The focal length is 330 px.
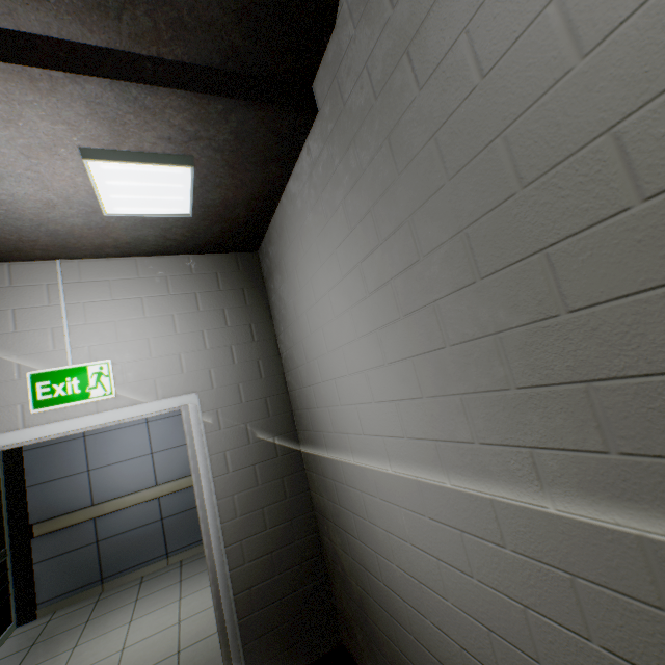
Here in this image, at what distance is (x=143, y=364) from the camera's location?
254cm

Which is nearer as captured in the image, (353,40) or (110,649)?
(353,40)

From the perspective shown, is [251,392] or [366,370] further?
[251,392]

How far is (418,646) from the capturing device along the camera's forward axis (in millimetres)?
1634

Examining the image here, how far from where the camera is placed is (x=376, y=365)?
159 cm

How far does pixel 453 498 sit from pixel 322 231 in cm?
145

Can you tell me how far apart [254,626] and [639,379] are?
294 cm

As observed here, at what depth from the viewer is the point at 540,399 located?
89 cm

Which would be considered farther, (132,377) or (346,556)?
(132,377)

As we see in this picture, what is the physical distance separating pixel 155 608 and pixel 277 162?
4864 mm

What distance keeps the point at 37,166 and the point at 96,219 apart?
51 centimetres

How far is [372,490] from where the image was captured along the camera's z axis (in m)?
1.82

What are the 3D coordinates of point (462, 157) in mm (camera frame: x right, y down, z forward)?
(390, -524, 995)

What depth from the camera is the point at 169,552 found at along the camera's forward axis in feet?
16.3

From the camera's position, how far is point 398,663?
1.84m

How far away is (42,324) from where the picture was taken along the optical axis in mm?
2352

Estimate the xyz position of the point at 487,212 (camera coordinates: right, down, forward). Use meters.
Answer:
(0.44, -0.34, 0.95)

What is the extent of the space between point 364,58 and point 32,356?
2703 millimetres

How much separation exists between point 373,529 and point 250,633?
4.75ft

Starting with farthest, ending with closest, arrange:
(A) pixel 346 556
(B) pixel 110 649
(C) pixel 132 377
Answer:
(B) pixel 110 649 > (C) pixel 132 377 > (A) pixel 346 556

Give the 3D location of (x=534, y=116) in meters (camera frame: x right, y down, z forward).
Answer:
(0.49, -0.52, 0.80)

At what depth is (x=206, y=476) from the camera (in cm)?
238

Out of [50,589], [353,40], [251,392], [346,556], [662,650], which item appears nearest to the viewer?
[662,650]
